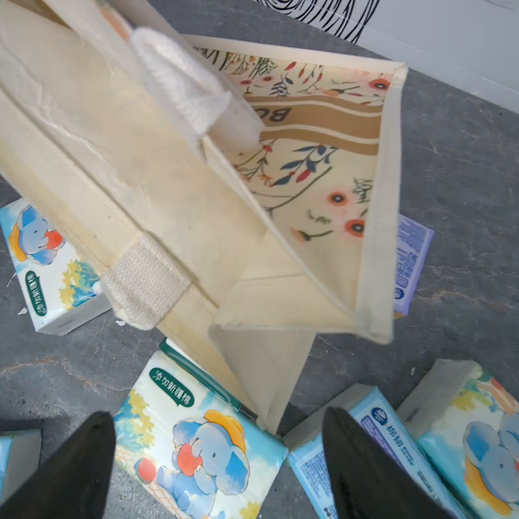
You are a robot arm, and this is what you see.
In image terms, to be aligned with the gripper, the purple pack near (411, 260) must travel to the left.
The answer for where the purple pack near (411, 260) is vertically in the image relative to the elephant pack near (197, 444) is up.
To place the purple pack near (411, 260) at the elephant pack near (197, 444), the robot would have to move it horizontally to the left in the image.
